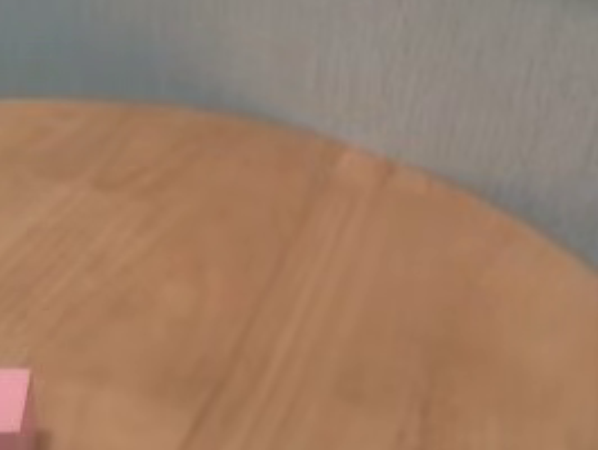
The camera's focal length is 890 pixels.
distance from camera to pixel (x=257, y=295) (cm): 40.2
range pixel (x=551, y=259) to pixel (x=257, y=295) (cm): 15.4
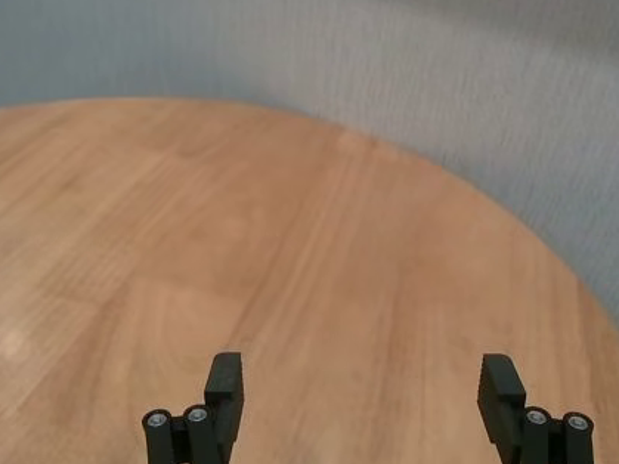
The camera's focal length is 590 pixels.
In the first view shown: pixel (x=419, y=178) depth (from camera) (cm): 50.6
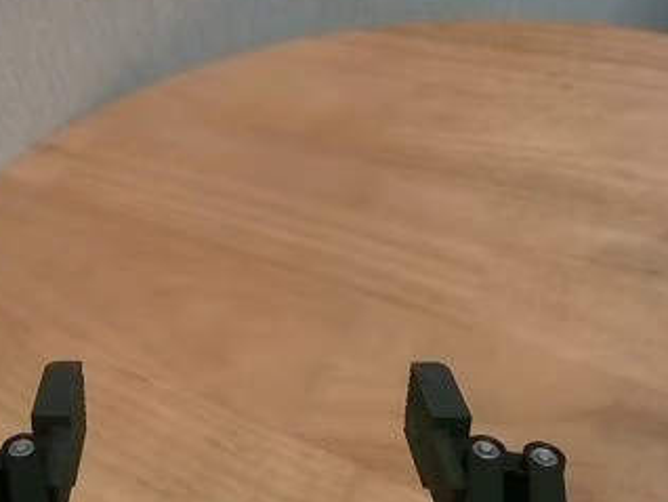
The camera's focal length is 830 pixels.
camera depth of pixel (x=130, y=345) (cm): 36.5
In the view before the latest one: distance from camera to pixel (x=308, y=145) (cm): 49.6
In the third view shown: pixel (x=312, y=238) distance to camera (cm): 39.9
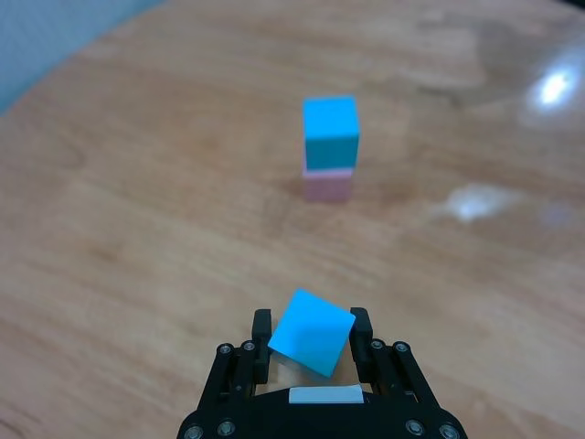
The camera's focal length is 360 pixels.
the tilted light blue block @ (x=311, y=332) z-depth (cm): 14.9
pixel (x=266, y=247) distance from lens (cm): 23.2
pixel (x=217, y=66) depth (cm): 32.3
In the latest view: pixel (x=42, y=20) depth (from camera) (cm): 31.8
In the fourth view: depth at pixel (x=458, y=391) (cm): 18.3
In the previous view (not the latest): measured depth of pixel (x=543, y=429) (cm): 32.4
